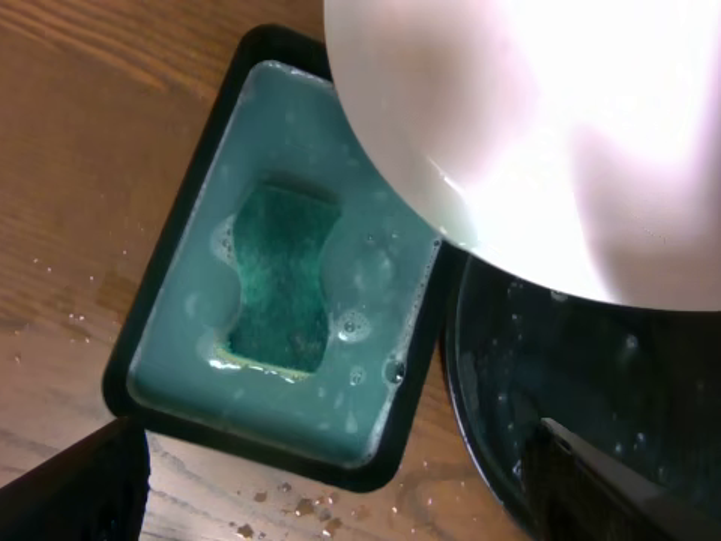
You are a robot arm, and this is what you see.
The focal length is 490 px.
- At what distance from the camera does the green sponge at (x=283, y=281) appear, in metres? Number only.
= 0.331
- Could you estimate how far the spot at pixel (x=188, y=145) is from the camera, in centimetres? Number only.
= 34.0
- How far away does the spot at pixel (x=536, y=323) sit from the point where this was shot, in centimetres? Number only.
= 38.5
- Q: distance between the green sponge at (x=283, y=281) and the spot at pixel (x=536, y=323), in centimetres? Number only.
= 20.0
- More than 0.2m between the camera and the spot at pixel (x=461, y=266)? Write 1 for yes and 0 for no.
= 1
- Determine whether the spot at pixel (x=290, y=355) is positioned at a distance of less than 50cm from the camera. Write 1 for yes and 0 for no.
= 1
